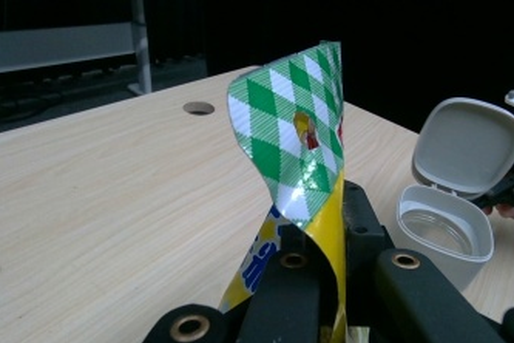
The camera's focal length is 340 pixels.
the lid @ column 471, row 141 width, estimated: 0.081 m
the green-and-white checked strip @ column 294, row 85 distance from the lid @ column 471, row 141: 0.255 m
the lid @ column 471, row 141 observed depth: 0.281 m
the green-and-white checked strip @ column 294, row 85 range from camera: 0.073 m
